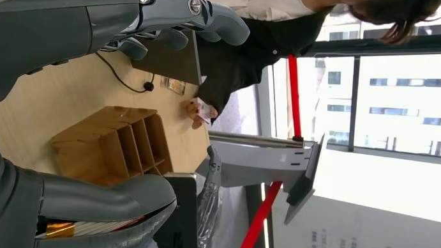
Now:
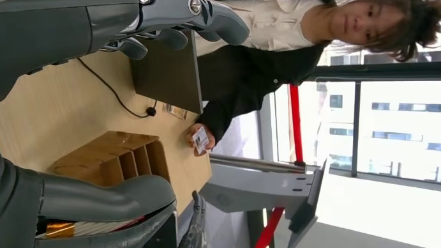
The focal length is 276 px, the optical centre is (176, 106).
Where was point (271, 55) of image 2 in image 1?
[269, 25]
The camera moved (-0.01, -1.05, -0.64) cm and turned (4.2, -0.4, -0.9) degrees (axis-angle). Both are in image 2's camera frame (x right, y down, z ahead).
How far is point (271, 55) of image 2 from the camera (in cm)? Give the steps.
In image 1: (269, 25)
Lens distortion: small
With the camera's turn undone = (269, 25) rotated by (-4.2, 0.4, 0.9) degrees = (271, 48)
Shift in y = 48 - 55 = -7 px, too small to triangulate
Estimated depth ≈ 78.8 cm
